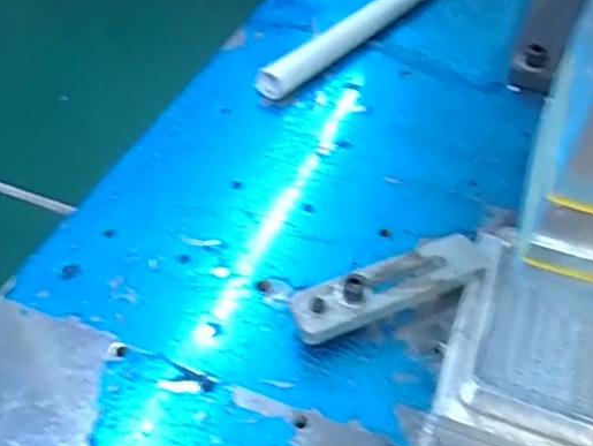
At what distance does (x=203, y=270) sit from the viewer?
0.46m

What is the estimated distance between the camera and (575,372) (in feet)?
1.26

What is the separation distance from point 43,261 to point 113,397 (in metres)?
0.12

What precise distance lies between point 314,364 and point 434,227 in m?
0.14

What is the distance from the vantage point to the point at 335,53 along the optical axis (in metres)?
0.62

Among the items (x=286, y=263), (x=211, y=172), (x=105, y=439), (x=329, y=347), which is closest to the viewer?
(x=105, y=439)

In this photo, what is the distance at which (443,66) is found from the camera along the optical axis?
2.054ft

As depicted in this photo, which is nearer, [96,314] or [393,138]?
[96,314]

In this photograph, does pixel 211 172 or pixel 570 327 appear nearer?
pixel 570 327

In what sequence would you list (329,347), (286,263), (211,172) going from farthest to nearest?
(211,172) > (286,263) > (329,347)

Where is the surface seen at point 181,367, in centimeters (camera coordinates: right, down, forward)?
(-7.0, 8.7, 41.1)

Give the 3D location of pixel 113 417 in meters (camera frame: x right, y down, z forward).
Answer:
(-0.104, 0.110, 0.386)

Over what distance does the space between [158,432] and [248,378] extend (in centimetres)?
5.9

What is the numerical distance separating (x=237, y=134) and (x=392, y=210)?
14.6 cm

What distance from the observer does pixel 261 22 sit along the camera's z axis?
0.67 meters

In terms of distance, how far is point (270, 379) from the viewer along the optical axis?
0.40 meters

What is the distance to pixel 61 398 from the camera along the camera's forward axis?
39.1 centimetres

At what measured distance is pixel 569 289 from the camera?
0.42 m

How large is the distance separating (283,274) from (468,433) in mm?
156

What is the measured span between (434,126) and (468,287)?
18.0 centimetres

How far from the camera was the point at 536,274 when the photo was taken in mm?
427

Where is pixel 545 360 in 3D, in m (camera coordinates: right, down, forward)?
(0.145, 0.080, 0.390)
